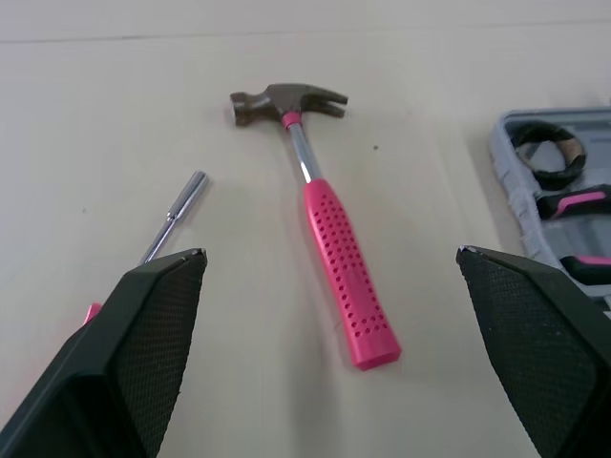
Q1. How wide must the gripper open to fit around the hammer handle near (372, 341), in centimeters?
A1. 2.1 centimeters wide.

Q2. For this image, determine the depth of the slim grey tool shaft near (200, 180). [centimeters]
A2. That's 22.5 centimeters.

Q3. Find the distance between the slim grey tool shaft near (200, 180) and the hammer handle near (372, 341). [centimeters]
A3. Close to 13.4 centimeters.

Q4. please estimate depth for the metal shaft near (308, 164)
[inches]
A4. About 9.2 inches from the camera.

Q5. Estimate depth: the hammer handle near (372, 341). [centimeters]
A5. The depth is 17.4 centimeters.

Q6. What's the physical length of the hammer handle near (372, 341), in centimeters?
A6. around 10.6 centimeters

